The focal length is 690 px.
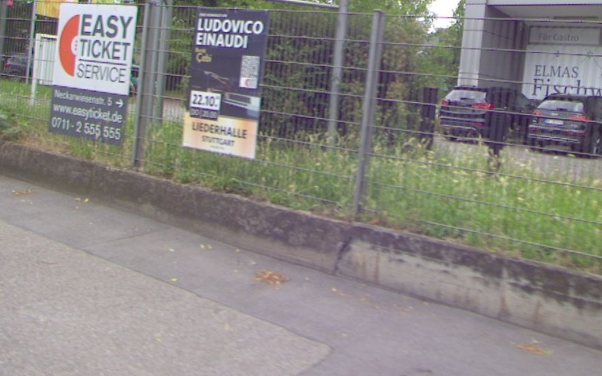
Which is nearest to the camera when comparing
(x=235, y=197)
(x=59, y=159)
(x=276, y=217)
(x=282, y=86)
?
(x=276, y=217)

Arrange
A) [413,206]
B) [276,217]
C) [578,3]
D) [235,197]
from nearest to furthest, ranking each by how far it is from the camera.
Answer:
[413,206]
[276,217]
[235,197]
[578,3]

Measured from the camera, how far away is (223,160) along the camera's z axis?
6.15 meters

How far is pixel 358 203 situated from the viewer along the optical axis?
5128mm

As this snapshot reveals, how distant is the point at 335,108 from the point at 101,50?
253 centimetres

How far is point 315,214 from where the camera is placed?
5465 millimetres

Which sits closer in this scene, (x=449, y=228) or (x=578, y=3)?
(x=449, y=228)

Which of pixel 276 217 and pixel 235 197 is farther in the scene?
pixel 235 197

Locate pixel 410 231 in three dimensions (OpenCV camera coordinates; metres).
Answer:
(0.81, 0.30, 5.02)

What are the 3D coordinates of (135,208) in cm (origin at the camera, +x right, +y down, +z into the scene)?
(-147, 16, 636)

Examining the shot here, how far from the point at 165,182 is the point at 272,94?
86.7 inches

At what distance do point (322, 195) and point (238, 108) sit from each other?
1.00 meters

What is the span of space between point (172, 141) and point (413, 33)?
306 cm

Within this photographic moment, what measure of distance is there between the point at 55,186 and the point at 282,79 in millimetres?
2628

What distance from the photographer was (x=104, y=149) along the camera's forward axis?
699cm

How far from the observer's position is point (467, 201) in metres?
5.39

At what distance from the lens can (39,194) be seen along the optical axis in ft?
22.7

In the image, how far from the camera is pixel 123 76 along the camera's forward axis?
6.61 meters

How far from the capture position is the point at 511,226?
486 cm

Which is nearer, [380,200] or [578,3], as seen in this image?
[380,200]

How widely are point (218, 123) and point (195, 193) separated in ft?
2.01

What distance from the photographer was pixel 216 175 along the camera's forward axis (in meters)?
6.05

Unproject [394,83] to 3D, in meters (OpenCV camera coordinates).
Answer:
(1.22, -1.30, 8.76)
